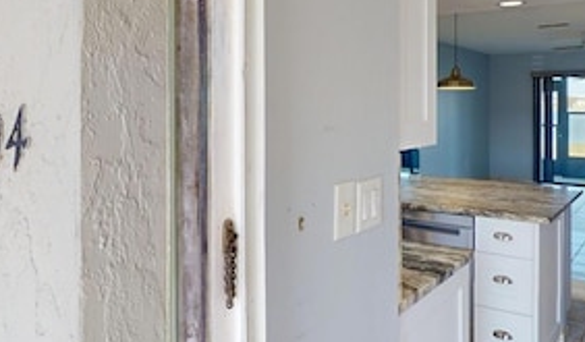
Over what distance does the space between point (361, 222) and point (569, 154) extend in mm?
9034

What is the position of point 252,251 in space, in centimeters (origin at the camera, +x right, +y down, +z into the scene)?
(-6, 13, 90)

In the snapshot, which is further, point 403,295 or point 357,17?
point 403,295

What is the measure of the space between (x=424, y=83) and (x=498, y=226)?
1331 mm

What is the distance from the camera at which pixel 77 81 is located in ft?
2.37

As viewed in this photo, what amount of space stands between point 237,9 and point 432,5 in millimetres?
1068

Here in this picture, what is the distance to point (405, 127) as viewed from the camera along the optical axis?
1561mm

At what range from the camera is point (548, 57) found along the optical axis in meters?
7.91

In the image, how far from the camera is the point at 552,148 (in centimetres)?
843

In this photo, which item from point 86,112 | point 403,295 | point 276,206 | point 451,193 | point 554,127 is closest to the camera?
point 86,112

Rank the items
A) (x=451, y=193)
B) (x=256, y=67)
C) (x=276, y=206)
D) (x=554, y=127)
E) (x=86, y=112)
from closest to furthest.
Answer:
(x=86, y=112), (x=256, y=67), (x=276, y=206), (x=451, y=193), (x=554, y=127)

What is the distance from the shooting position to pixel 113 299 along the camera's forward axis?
30.5 inches

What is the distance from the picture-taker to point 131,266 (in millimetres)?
790

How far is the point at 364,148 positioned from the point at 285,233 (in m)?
0.33

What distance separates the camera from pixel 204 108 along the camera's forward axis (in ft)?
2.75

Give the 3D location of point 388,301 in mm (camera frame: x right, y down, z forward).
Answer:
(276, 351, 1466)

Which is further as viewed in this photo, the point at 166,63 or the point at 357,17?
the point at 357,17

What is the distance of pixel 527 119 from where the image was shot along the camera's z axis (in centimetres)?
836

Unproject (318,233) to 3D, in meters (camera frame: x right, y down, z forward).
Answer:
(0.07, 0.13, 1.21)

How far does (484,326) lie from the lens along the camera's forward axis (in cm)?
283

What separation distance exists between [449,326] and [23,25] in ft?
5.15

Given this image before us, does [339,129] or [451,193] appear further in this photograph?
[451,193]

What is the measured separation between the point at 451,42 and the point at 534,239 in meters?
4.78
